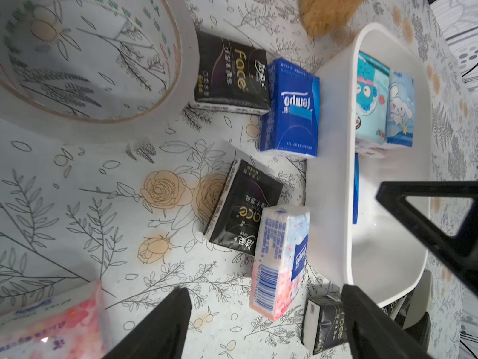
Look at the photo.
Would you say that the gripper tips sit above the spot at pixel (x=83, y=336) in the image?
yes
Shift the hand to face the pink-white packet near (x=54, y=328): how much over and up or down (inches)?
3.9 inches to the left and 0.5 inches down
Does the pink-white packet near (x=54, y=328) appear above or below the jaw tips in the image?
below
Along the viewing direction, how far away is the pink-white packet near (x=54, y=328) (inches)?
3.7 inches
